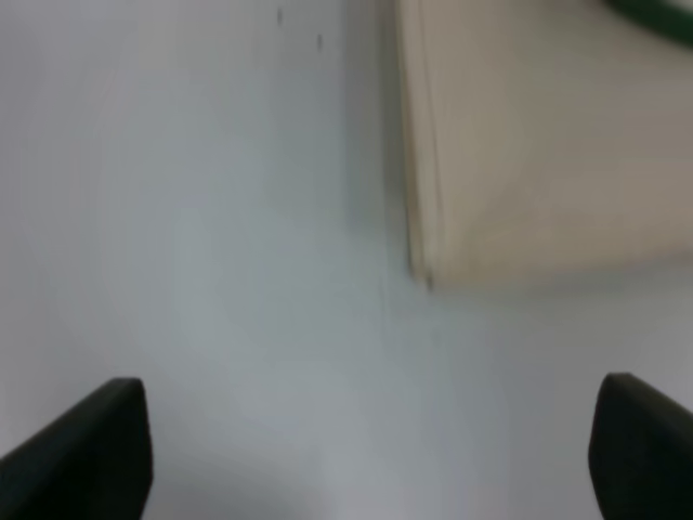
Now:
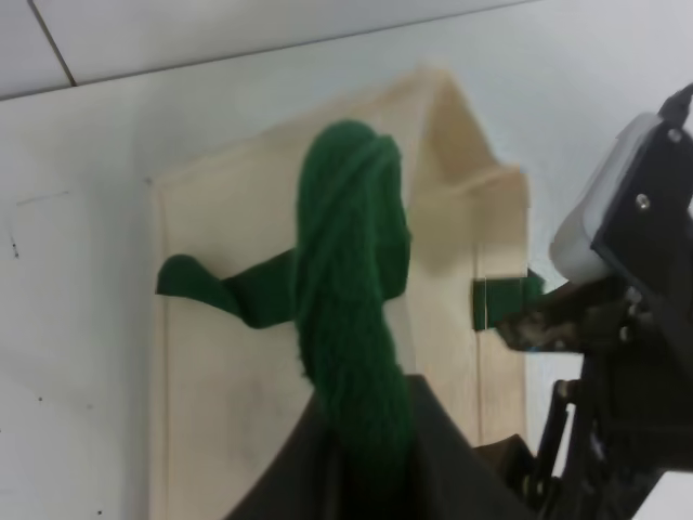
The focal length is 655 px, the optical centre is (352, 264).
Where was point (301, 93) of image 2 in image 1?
out of view
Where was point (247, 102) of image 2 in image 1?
out of view
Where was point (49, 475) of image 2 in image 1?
out of view
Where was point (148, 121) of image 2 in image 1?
out of view
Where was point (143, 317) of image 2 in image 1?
out of view
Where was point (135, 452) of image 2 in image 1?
out of view
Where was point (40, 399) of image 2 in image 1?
out of view
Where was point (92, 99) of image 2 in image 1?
out of view
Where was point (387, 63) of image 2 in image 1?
out of view
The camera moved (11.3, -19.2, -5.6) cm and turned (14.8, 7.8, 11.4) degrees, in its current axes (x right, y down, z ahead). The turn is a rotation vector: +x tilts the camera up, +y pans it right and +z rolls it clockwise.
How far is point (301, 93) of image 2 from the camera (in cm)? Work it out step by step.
Match in image 1: out of view, so can't triangulate
Estimated depth ≈ 49.1 cm
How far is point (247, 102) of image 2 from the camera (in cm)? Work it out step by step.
Match in image 1: out of view, so can't triangulate
Estimated depth ≈ 48.4 cm
